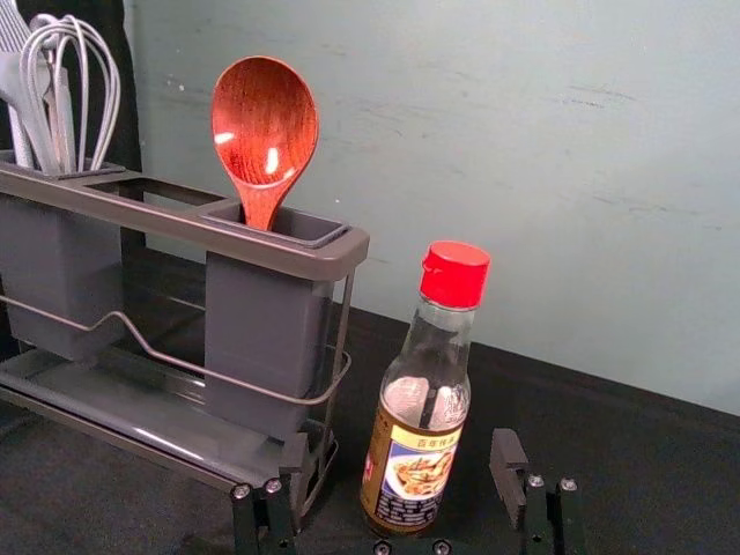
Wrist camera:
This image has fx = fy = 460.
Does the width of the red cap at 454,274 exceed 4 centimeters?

No.

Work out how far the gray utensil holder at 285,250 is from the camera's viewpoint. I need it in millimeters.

202 millimeters.

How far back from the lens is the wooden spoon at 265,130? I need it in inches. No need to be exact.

10 inches.

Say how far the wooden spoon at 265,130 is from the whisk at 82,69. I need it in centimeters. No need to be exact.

11 centimeters.

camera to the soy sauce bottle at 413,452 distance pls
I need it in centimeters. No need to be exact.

22 centimeters.

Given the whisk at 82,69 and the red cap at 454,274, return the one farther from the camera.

The whisk.

